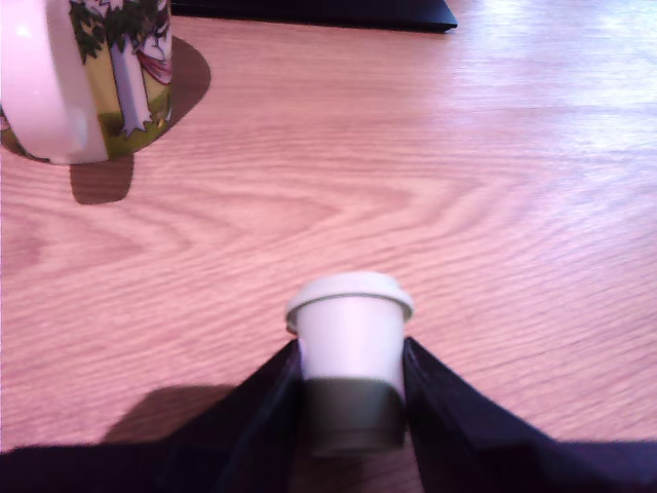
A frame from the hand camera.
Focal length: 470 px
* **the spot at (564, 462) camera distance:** 2.1 inches
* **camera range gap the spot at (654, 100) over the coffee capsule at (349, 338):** 6.7 inches
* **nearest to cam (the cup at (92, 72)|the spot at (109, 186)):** The cup at (92, 72)
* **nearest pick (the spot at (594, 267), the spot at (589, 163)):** The spot at (594, 267)
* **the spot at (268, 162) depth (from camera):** 7.7 inches
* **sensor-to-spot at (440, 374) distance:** 4.2 inches
